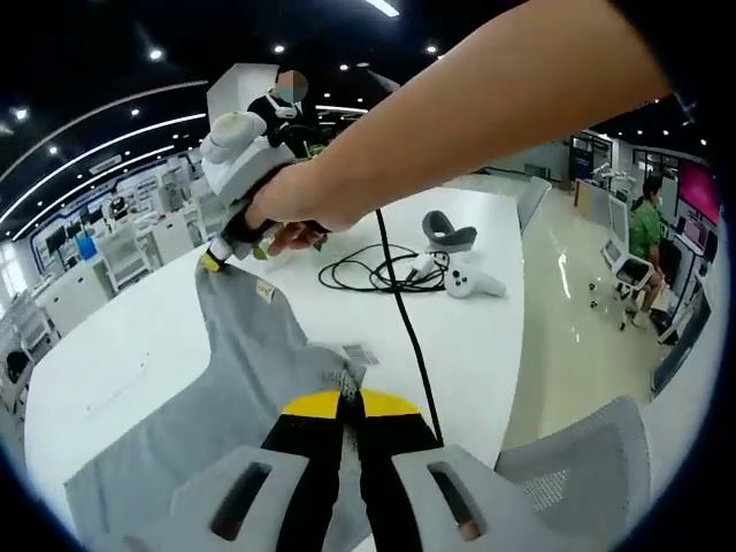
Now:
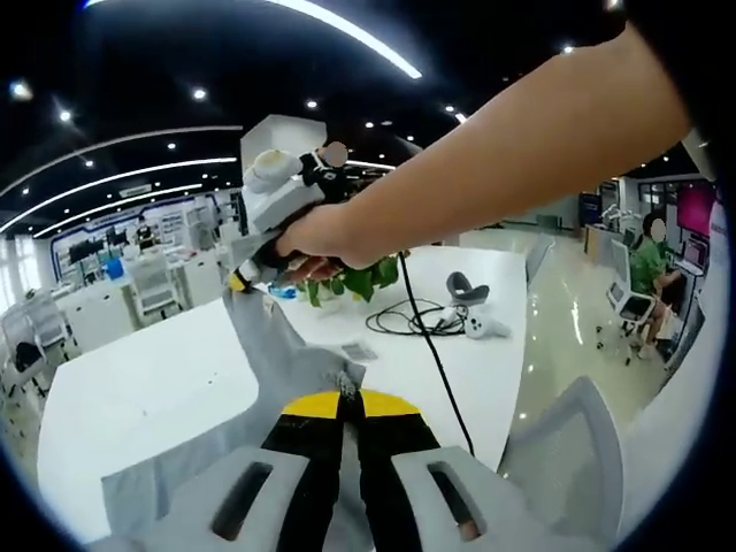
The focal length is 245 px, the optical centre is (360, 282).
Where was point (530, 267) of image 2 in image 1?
[523, 214]
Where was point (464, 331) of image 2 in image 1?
[443, 287]
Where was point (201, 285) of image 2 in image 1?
[171, 247]
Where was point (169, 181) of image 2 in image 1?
[139, 147]
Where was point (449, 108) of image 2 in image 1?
[430, 48]
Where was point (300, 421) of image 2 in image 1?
on the gripper
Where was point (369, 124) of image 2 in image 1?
[344, 67]
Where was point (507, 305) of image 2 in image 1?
[498, 255]
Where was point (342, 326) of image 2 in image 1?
[292, 281]
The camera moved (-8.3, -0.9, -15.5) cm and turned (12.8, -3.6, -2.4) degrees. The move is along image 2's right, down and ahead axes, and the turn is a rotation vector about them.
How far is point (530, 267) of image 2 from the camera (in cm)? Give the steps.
In image 1: (523, 214)
Lens distortion: too large to triangulate
Depth ≈ 108.0 cm
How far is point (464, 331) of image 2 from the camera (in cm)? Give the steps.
In image 1: (443, 287)
Lens distortion: too large to triangulate
Depth ≈ 63.4 cm
